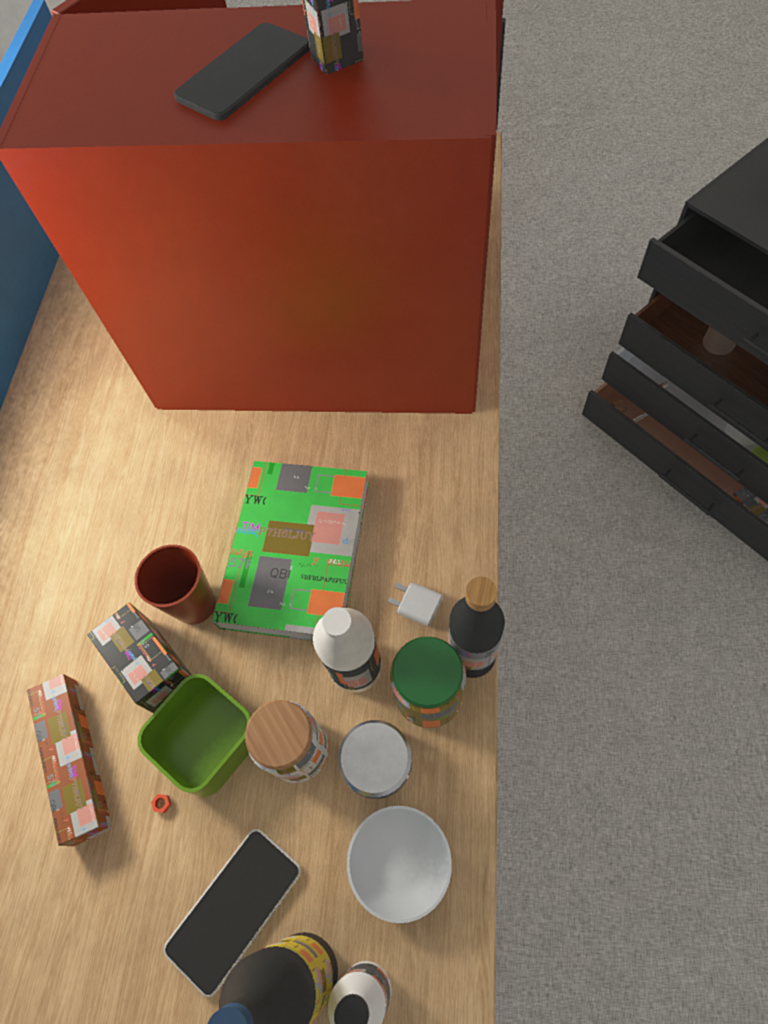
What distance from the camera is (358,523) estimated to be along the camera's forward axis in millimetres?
966

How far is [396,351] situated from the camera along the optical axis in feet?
3.071

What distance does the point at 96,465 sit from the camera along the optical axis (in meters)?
1.060

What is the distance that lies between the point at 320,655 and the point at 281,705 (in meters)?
0.067

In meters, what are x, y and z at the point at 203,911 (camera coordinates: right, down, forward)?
(-0.198, 0.439, 0.778)

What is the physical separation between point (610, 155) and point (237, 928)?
253.4 centimetres

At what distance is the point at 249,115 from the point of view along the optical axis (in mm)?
694

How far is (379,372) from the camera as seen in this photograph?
97.9 centimetres

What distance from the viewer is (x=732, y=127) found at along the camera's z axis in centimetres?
244.5

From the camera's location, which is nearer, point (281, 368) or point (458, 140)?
point (458, 140)

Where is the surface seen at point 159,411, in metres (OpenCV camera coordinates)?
(-0.348, -0.156, 1.097)

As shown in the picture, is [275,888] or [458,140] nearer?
[458,140]

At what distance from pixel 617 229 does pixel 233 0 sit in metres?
2.029

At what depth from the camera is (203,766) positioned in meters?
0.852

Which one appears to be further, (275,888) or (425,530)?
(425,530)

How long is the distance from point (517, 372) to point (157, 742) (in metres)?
1.518

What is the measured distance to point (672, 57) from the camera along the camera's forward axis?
8.654 ft
